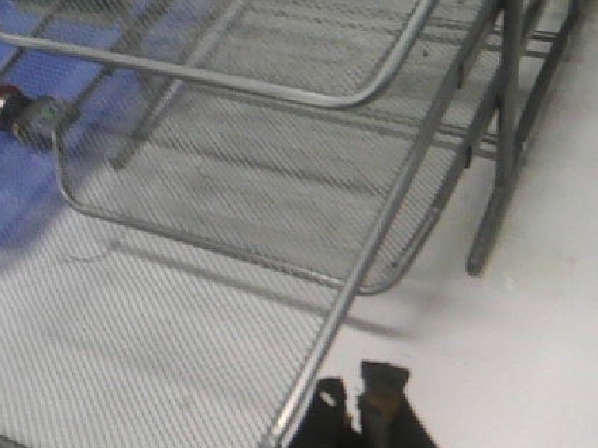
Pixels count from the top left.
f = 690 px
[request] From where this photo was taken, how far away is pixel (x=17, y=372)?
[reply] 43.7 cm
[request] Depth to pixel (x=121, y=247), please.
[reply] 47.8 cm
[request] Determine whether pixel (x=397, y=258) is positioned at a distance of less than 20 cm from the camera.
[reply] Nope
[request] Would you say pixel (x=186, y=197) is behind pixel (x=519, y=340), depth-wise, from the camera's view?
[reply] Yep
